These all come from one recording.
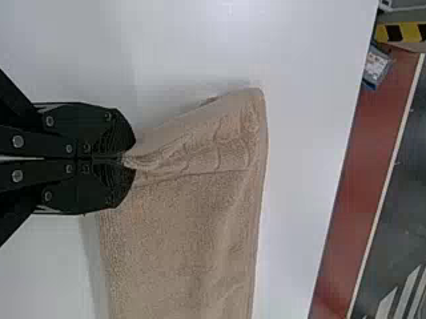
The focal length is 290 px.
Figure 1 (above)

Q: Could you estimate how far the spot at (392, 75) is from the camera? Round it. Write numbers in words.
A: two hundred eleven centimetres
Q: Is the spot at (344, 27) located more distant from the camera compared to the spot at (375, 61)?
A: nope
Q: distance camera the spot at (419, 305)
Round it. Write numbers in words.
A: five hundred forty-nine centimetres
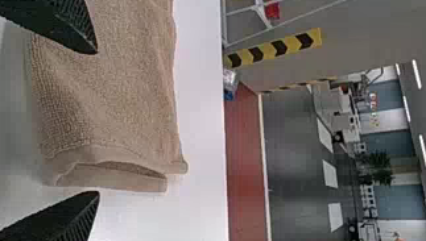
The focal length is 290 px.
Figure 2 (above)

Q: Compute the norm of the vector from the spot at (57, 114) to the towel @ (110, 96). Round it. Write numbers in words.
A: six centimetres
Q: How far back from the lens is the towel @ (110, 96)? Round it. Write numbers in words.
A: twenty-five centimetres
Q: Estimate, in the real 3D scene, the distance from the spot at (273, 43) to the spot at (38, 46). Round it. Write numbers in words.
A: two hundred fourteen centimetres
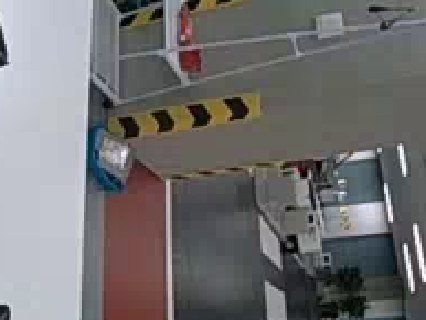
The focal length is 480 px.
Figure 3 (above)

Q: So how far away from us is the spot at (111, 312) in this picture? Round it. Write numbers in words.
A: two hundred twenty-five centimetres
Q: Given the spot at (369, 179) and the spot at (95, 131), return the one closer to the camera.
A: the spot at (95, 131)
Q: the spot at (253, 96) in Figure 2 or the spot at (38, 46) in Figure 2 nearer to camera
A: the spot at (38, 46) in Figure 2
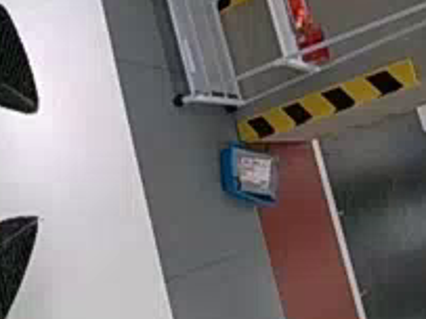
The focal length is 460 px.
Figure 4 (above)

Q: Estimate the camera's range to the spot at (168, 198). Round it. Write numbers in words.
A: one hundred sixty-six centimetres
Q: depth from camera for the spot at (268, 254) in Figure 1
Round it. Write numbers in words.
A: thirty-seven centimetres
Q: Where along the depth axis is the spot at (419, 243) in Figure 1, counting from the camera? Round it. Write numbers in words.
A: four hundred seventeen centimetres
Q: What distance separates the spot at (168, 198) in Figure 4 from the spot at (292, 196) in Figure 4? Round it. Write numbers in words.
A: one hundred one centimetres
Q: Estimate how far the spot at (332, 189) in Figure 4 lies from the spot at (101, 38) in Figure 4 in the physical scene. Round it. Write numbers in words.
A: two hundred seventy-three centimetres
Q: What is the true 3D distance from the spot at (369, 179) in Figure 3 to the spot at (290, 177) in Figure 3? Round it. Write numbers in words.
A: eight hundred two centimetres
